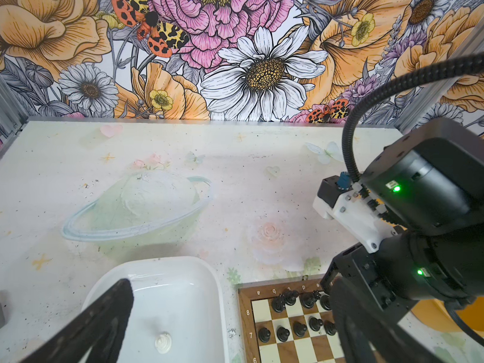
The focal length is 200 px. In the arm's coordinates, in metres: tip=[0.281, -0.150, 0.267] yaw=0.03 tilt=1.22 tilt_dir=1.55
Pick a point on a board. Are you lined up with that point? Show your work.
Board: at (317, 347)
Where the gripper would land if it went straight down: (204, 350)
Error right in the picture: about 0.156 m
Error up in the picture: about 0.001 m
Picture right, in the arm's axes = (cos(yaw), sin(yaw)) = (cos(0.03), sin(0.03)) = (1.000, 0.030)
Picture up, in the arm's axes = (-sin(yaw), cos(yaw)) = (-0.030, 1.000)
Move = error right * picture right + error up * picture up = 0.156 * (1.000, 0.030) + 0.001 * (-0.030, 1.000) = (0.156, 0.006) m
Target = tip + move = (0.281, -0.150) + (0.156, 0.006) = (0.437, -0.144) m
Distance to move = sqrt(0.156^2 + 0.006^2) = 0.156 m
Lined up (within 0.02 m)? 0.156 >= 0.02, so no
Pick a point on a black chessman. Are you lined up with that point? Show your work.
Black chessman: at (299, 328)
Where the gripper would land if it went straight down: (204, 350)
Error right in the picture: about 0.129 m
Error up in the picture: about 0.019 m
Picture right, in the arm's axes = (cos(yaw), sin(yaw)) = (cos(0.03), sin(0.03)) = (1.000, 0.030)
Picture up, in the arm's axes = (-sin(yaw), cos(yaw)) = (-0.030, 1.000)
Move = error right * picture right + error up * picture up = 0.129 * (1.000, 0.030) + 0.019 * (-0.030, 1.000) = (0.128, 0.023) m
Target = tip + move = (0.281, -0.150) + (0.128, 0.023) = (0.409, -0.127) m
Distance to move = sqrt(0.128^2 + 0.023^2) = 0.130 m
Lined up (within 0.02 m)? 0.130 >= 0.02, so no
